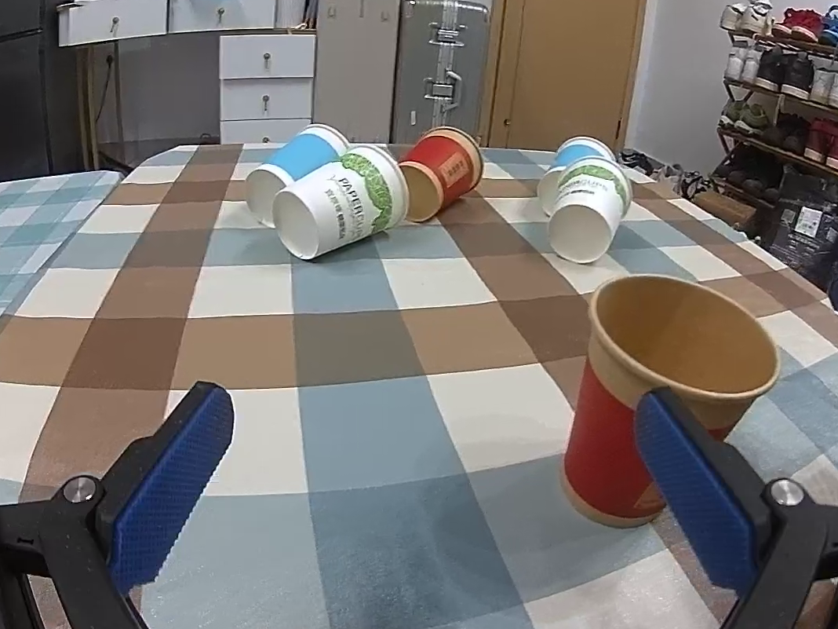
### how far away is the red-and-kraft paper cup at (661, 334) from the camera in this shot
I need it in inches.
It's 7.1 inches away.

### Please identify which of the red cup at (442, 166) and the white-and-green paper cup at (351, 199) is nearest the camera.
Going with the white-and-green paper cup.

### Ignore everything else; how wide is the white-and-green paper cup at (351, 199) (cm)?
5.9 centimetres wide.

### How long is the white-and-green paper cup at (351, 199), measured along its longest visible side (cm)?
Approximately 10.3 centimetres.

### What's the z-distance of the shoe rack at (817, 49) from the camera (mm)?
About 1201 millimetres.

